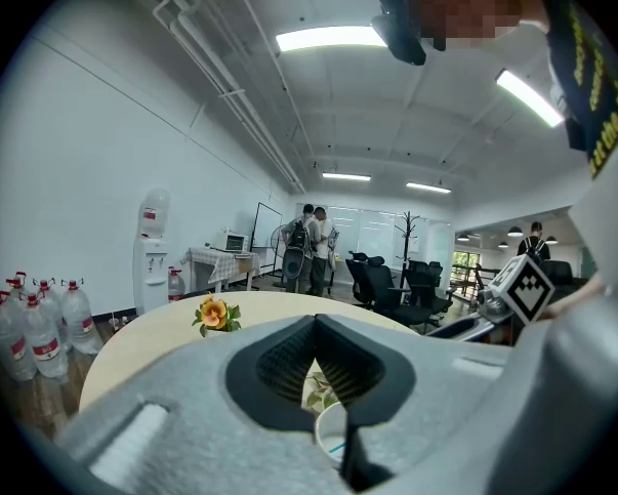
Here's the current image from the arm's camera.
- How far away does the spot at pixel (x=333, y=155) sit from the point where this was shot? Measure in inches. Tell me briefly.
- The depth of the spot at pixel (x=333, y=155) is 145.3 in.
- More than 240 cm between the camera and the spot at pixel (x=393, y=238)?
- Yep.
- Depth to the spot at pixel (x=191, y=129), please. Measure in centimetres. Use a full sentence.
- Measured from the camera, the spot at pixel (x=191, y=129) is 138.6 cm away.
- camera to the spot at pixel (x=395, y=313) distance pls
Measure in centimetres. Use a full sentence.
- Relative to the camera, the spot at pixel (x=395, y=313) sits at a depth of 140.6 cm.
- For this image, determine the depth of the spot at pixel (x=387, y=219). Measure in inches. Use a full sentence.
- The z-distance from the camera to the spot at pixel (x=387, y=219) is 174.2 in.
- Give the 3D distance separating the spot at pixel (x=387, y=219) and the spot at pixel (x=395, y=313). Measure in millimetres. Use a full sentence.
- The spot at pixel (x=387, y=219) and the spot at pixel (x=395, y=313) sit about 3738 mm from each other.
